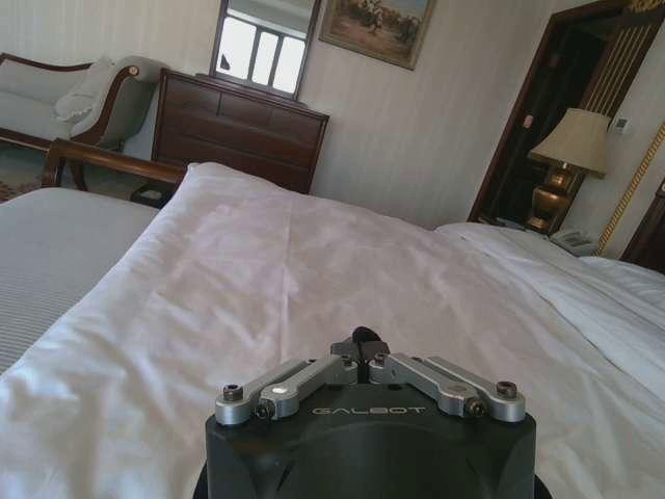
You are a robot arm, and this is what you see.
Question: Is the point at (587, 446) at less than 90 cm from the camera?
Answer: Yep

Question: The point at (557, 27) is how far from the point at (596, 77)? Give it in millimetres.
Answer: 826

